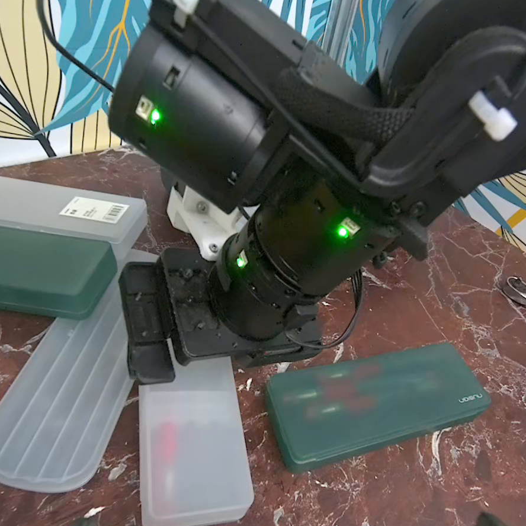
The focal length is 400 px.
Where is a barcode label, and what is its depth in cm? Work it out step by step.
Location: (92, 209)
Endpoints: (67, 204), (124, 214)
Size in pixels = √((124 − 67)² + (214 − 204)²) = 58 px
Physical size ≈ 5.9 cm
Depth = focal length × physical size ÷ size in pixels = 400 × 5.9 ÷ 58 = 40.7 cm
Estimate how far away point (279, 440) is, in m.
0.31
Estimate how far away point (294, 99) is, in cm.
14.4
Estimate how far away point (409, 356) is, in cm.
37.5
